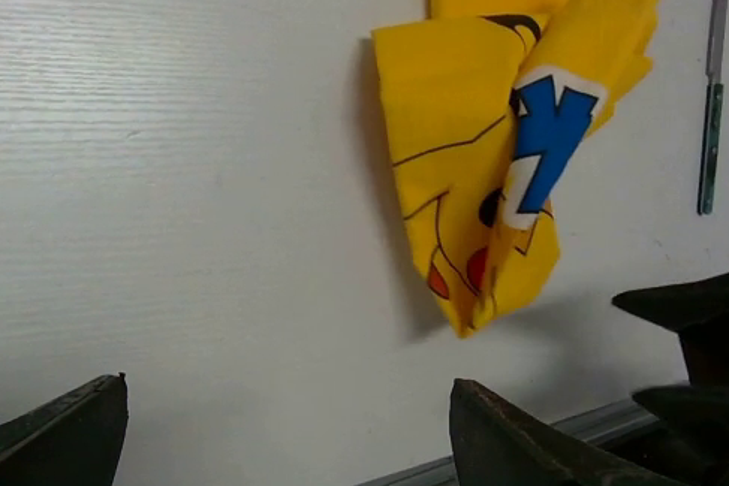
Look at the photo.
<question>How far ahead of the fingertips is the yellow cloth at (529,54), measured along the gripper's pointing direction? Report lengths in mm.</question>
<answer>246</answer>
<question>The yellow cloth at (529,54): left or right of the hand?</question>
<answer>right</answer>
